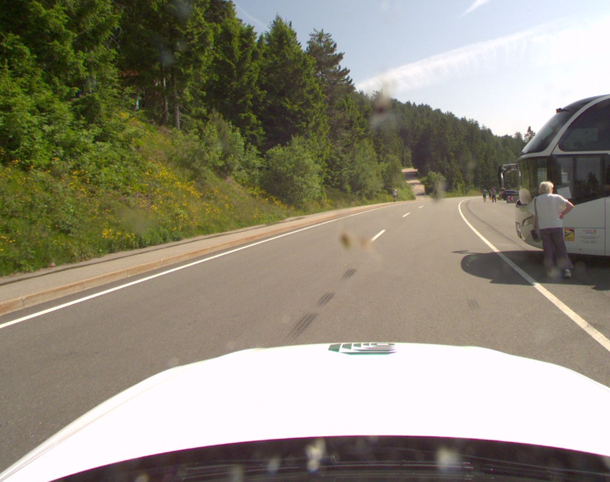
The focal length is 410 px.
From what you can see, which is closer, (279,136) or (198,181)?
(198,181)

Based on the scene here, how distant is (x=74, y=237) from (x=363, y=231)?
29.0 ft

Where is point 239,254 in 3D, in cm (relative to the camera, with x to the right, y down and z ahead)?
(-156, 29, 1053)

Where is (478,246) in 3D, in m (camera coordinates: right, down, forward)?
(4.64, 0.16, 10.45)

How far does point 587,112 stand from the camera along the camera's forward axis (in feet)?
22.8

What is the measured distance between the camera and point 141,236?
12157 mm

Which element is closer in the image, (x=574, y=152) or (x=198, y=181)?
(x=574, y=152)

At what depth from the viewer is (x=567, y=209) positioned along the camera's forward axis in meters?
6.47

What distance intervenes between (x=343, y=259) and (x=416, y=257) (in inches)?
64.5

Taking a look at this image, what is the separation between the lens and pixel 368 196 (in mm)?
49791

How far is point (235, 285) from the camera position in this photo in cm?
700

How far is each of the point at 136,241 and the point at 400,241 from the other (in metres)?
7.41

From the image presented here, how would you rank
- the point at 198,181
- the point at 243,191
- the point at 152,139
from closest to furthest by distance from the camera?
the point at 198,181 < the point at 152,139 < the point at 243,191

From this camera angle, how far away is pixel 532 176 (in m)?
9.56

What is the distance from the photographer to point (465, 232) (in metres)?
14.0

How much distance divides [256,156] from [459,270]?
73.5ft

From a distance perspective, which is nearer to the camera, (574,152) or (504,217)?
(574,152)

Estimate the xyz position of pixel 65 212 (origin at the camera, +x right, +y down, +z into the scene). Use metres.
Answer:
(-5.98, -0.80, 11.19)

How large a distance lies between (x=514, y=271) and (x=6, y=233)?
1030cm

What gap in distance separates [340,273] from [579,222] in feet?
15.5

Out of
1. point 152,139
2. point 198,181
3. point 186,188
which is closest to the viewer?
point 186,188

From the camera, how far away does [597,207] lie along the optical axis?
23.3ft

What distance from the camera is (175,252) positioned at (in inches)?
406
